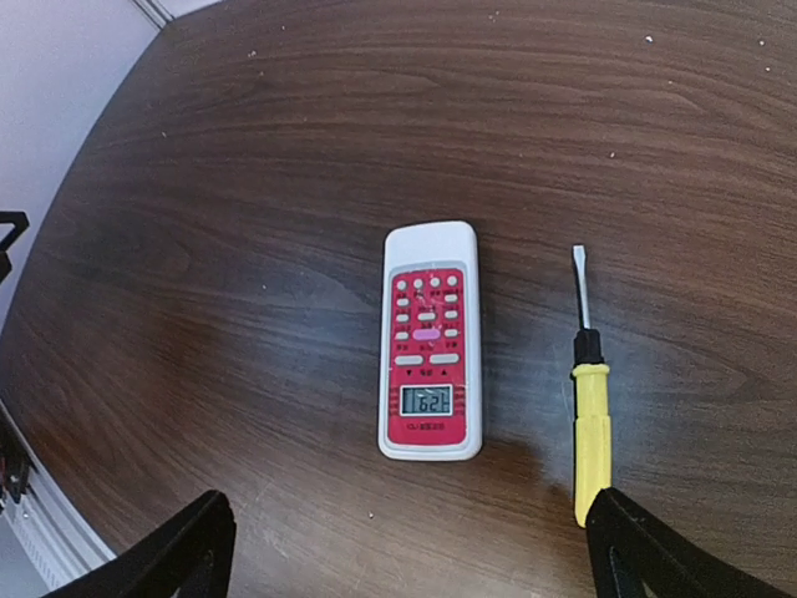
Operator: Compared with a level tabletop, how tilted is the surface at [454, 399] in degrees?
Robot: about 3 degrees
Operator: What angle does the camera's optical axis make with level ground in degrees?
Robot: about 63 degrees
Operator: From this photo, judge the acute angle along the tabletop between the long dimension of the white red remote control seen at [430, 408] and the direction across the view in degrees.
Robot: about 88 degrees
